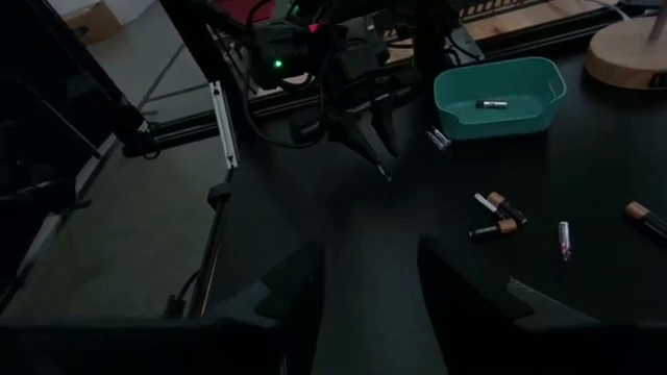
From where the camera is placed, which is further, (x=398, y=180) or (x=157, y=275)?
(x=157, y=275)

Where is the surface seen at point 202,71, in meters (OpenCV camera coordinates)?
(-0.227, -0.200, 0.570)

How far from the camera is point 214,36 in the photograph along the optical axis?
0.536m

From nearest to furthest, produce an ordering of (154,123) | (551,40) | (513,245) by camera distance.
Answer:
(513,245)
(551,40)
(154,123)

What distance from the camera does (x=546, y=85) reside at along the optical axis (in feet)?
1.524

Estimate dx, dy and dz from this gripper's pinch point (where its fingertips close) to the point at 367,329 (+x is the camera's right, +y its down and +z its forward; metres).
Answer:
(0.021, 0.125, 0.236)

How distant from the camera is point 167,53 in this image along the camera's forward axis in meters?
3.306

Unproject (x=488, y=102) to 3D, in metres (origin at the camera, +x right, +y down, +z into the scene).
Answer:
(0.228, -0.130, 0.507)

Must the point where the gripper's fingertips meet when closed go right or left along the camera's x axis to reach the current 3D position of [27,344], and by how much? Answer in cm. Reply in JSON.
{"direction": "left", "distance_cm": 4.3}

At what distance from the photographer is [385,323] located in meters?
0.344

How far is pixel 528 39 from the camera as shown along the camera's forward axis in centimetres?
60.0

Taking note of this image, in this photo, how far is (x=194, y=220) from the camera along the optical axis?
1781mm

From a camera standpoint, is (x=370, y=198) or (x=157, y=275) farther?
(x=157, y=275)

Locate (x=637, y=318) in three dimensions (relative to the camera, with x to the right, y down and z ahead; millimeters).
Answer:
(260, 112, 290)

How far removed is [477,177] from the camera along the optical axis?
1.420 feet

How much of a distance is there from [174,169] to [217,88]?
1765mm

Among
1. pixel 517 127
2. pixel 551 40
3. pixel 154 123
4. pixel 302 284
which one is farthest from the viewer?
pixel 154 123

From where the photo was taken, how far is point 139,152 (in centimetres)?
70.1

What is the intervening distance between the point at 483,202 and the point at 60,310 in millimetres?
2004

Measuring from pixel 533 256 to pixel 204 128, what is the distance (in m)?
0.609

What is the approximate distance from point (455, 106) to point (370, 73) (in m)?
0.187

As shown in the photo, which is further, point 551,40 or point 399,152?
point 551,40

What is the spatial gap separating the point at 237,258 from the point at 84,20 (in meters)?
4.528

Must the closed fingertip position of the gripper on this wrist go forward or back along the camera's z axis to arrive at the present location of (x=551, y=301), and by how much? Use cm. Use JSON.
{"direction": "back", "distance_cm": 4.7}

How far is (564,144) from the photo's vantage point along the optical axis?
43.1cm

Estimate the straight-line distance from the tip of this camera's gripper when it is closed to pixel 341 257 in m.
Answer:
0.307

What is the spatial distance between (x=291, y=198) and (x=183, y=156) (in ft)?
6.470
